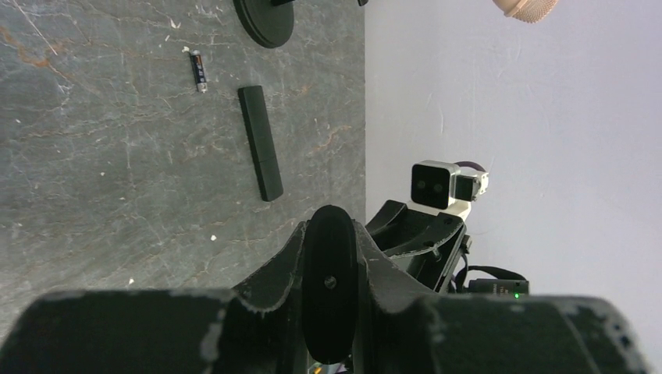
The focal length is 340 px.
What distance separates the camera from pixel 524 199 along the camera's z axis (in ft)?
2.32

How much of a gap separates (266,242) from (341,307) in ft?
1.24

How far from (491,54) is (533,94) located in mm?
126

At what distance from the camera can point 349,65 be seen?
2.329ft

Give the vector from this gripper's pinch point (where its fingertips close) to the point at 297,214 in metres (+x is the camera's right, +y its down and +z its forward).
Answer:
(-0.059, 0.024, 0.384)

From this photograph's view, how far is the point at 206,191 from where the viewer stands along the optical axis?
36.9 centimetres

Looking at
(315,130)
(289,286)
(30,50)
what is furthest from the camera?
(315,130)

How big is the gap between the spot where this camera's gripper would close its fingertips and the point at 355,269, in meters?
0.05

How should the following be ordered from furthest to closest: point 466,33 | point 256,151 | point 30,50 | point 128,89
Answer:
point 466,33 → point 256,151 → point 128,89 → point 30,50

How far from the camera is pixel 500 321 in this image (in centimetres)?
3.3

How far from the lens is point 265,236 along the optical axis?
0.46 m

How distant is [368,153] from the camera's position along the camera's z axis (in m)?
0.85

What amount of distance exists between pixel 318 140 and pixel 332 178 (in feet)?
0.27

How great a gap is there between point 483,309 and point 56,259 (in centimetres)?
30.7

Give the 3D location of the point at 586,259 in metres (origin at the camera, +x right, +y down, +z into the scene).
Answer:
(0.496, 0.143, 0.659)

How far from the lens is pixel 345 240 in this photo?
10.9cm

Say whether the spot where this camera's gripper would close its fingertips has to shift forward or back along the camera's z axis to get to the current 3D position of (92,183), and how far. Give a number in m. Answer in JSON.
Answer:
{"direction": "forward", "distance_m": 0.117}

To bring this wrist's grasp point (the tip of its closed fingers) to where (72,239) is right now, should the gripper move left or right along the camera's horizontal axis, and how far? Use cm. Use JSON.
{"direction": "left", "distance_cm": 19.9}

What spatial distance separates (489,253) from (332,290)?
2.404 feet

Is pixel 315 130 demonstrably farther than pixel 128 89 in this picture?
Yes

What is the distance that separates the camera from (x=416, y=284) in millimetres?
84

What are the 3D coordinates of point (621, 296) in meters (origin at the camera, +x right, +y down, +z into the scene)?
(0.546, 0.209, 0.636)

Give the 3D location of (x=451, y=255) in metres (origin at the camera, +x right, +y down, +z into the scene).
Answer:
(0.095, 0.056, 0.276)

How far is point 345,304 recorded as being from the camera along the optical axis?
0.326 feet

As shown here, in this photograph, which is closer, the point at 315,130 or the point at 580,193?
the point at 315,130

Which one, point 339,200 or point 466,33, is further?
point 466,33

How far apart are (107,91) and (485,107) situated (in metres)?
0.70
